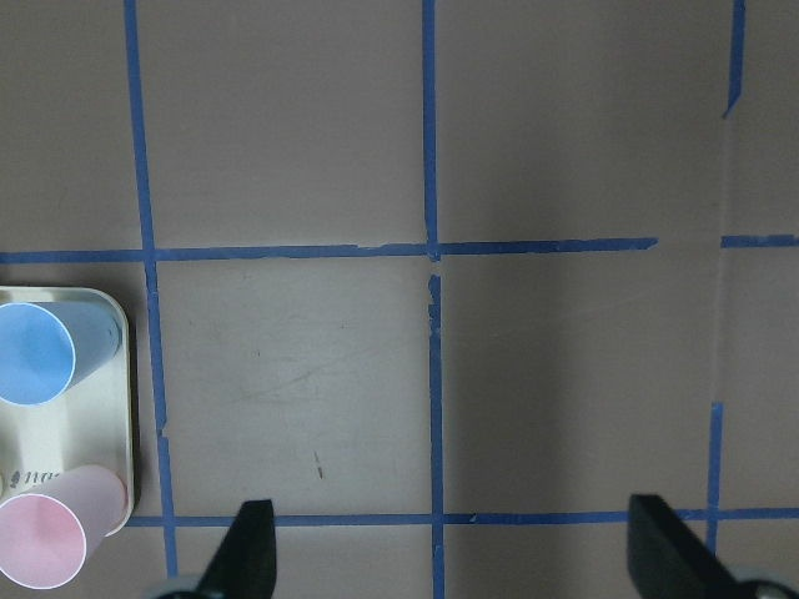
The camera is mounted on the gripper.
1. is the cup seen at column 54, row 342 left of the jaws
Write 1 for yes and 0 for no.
1
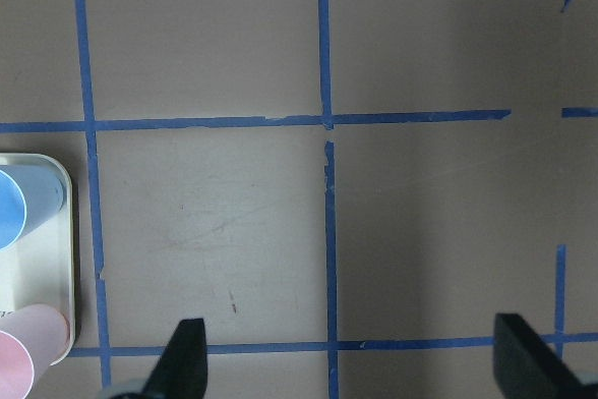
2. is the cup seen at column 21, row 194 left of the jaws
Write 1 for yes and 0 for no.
1
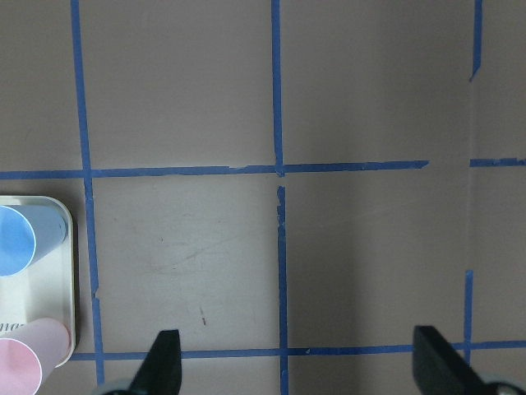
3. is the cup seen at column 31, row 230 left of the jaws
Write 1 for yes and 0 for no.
1
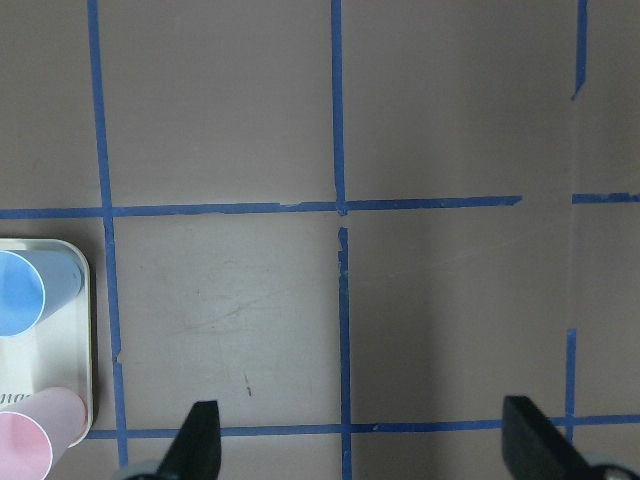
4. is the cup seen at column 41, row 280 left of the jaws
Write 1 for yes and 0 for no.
1
